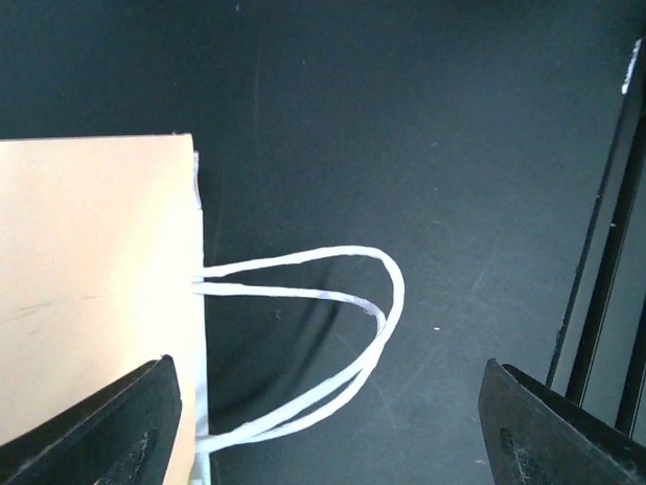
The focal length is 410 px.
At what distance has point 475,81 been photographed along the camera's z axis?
0.251 meters

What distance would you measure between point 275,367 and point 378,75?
0.178 meters

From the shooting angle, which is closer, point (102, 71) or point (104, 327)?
point (104, 327)

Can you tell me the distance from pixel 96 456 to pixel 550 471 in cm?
7.2

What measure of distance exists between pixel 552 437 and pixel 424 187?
0.598 feet

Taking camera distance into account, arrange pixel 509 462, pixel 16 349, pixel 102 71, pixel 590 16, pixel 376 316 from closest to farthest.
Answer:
1. pixel 509 462
2. pixel 16 349
3. pixel 376 316
4. pixel 102 71
5. pixel 590 16

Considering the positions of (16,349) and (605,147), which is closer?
(16,349)

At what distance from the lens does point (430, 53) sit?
0.253 m

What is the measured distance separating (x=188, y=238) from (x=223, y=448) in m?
0.103

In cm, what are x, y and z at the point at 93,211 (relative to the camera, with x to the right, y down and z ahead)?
(-10.2, -1.4, 18.3)

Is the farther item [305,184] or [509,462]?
[305,184]

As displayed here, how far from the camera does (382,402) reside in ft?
0.678

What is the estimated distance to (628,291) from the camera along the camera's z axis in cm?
22.7

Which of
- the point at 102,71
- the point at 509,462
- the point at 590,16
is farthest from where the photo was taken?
the point at 590,16

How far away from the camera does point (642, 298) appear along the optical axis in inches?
8.92

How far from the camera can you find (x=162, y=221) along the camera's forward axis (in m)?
0.185

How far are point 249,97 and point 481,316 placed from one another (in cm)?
17.9

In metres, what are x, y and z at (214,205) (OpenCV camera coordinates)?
(-0.059, -0.020, 0.223)

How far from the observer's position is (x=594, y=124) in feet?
0.818

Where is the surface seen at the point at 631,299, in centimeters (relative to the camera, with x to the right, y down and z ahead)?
(17.4, 3.2, 22.6)

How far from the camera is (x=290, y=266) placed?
0.718ft

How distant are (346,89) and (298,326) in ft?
0.462

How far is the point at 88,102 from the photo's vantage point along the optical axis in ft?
0.758
